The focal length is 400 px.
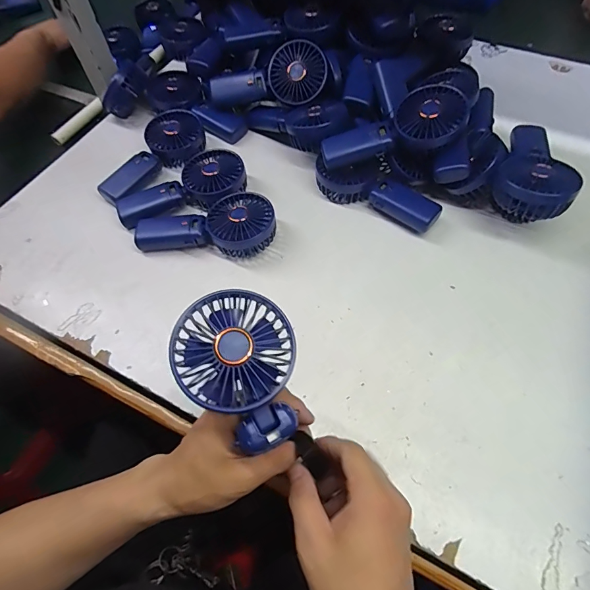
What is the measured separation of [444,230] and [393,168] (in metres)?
0.109

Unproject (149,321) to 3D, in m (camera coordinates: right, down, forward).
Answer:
(-0.175, 0.031, 0.481)

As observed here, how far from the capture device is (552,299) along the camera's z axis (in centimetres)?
48.9

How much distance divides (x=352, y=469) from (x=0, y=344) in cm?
89.5

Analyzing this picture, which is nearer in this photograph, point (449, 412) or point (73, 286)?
point (449, 412)

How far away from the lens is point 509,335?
1.521ft

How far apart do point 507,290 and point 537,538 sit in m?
0.269

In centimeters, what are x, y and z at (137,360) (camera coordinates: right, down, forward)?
(-18.0, 7.5, 45.6)

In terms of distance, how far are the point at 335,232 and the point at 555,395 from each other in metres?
0.319

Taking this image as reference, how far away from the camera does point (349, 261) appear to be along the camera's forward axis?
1.720 ft

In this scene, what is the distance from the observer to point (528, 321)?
473 millimetres

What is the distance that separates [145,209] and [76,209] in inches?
4.87

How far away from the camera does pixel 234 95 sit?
62.9 cm

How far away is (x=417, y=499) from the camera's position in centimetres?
37.3

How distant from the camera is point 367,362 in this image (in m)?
0.445

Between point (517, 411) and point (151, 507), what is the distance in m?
0.361

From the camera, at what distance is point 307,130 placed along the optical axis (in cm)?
53.9

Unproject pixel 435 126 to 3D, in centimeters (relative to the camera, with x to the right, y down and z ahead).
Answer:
(17.1, -20.6, 48.5)

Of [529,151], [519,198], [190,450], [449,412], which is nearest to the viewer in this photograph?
[190,450]

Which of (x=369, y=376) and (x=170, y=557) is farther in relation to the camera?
(x=170, y=557)

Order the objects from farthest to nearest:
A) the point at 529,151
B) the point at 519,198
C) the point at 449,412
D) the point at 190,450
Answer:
the point at 529,151
the point at 519,198
the point at 449,412
the point at 190,450

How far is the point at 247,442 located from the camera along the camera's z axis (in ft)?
0.872
